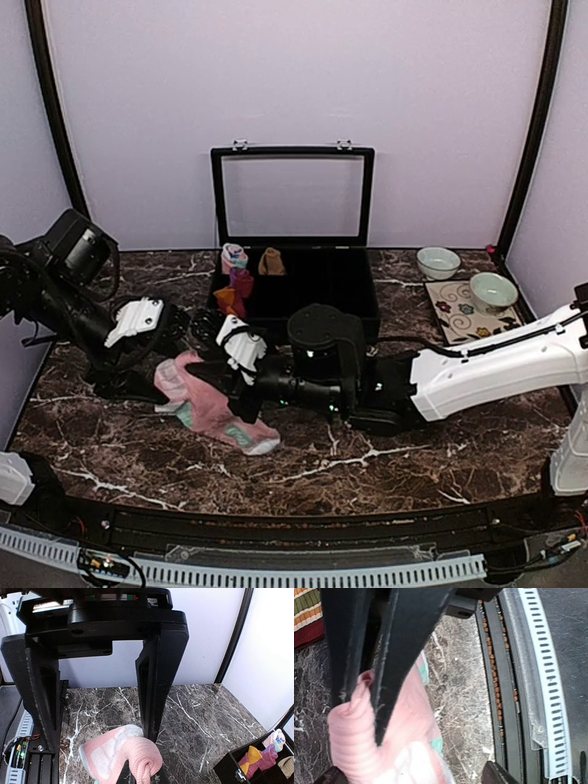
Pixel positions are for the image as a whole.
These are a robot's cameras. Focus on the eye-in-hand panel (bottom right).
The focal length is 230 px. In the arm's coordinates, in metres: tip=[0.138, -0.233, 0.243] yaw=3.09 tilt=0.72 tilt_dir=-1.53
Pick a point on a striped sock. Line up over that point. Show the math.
Striped sock: at (306, 609)
Where the gripper would land: (418, 768)
Gap right in the image ≈ -0.215 m
Gap up in the image ≈ 0.226 m
Image right, in the arm's axes = (cos(yaw), sin(yaw)) = (cos(3.09), sin(3.09)) = (-0.999, 0.052)
Image up, in the arm's axes = (-sin(yaw), cos(yaw)) = (-0.052, -0.999)
Move = gap right × image right + gap up × image up = -0.215 × (-0.999, 0.052) + 0.226 × (-0.052, -0.999) = (0.203, -0.237) m
New position = tip + move = (0.138, -0.233) + (0.203, -0.237) = (0.341, -0.470) m
Distance to move = √(0.203² + (-0.237)²) = 0.312 m
Lined up to begin with (within 0.02 m)? 0.312 ≥ 0.02, so no
